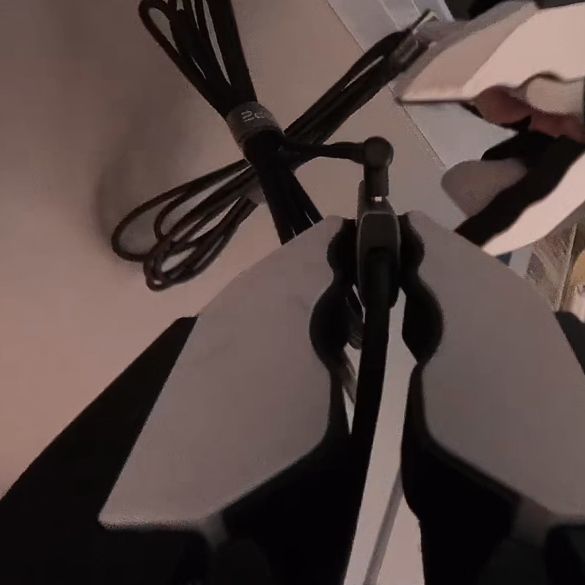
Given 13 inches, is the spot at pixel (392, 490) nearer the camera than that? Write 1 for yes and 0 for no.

0

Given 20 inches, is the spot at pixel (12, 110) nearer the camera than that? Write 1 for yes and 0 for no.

1

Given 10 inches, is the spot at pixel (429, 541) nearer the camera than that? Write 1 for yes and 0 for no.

0

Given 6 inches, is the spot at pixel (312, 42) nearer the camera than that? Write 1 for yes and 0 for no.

0

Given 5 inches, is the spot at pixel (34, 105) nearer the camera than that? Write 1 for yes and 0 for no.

0

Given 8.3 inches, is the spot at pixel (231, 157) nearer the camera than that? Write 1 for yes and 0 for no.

0

